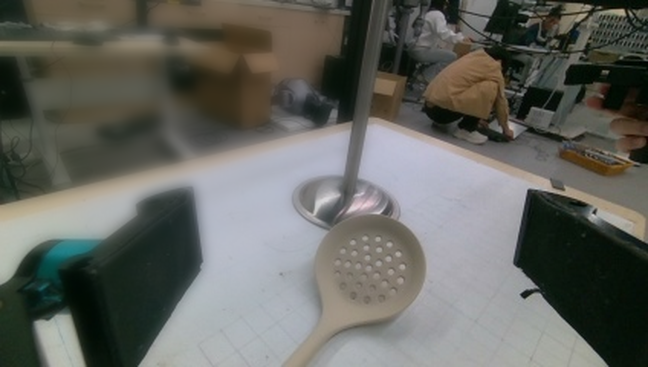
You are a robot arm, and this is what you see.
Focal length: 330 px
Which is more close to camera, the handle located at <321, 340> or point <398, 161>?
handle located at <321, 340>
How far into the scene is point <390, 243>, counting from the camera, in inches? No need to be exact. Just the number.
13
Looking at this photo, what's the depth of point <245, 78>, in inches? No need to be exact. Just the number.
89
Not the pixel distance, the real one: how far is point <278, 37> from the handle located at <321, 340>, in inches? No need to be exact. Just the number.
116
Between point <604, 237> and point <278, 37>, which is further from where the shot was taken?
point <278, 37>
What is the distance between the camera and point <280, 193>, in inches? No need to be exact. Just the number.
18
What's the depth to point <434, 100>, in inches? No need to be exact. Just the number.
95
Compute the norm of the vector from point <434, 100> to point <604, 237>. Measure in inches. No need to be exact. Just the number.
100
